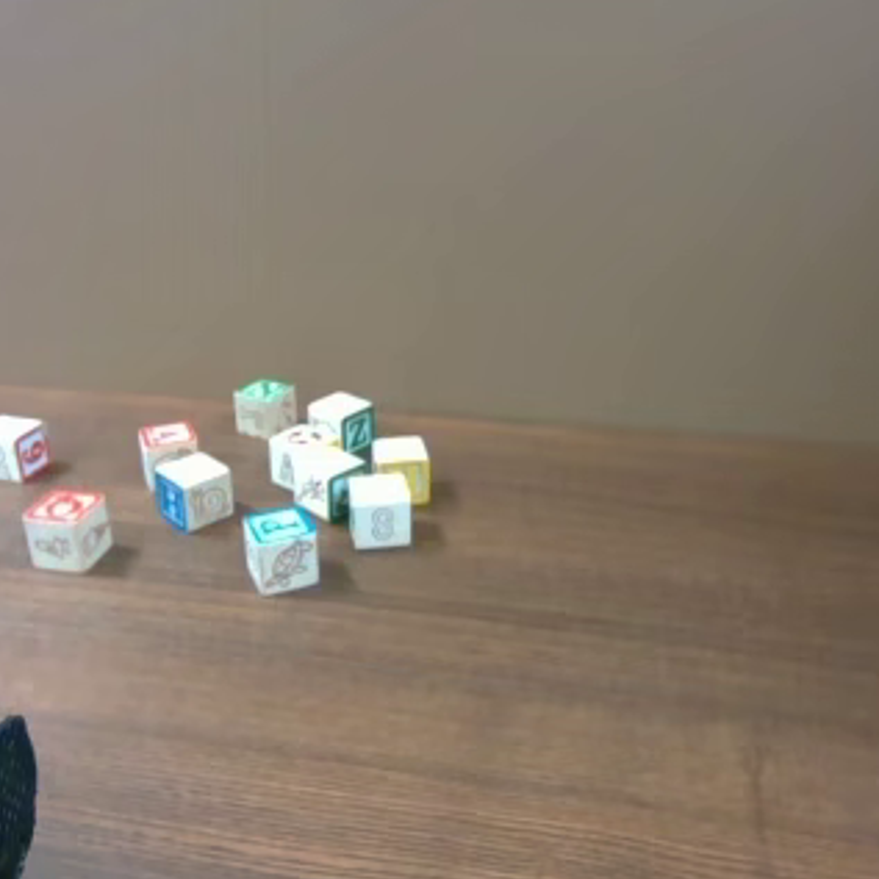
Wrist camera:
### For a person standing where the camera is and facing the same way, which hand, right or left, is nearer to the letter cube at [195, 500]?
left

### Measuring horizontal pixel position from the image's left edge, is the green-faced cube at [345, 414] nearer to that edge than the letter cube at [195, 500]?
no

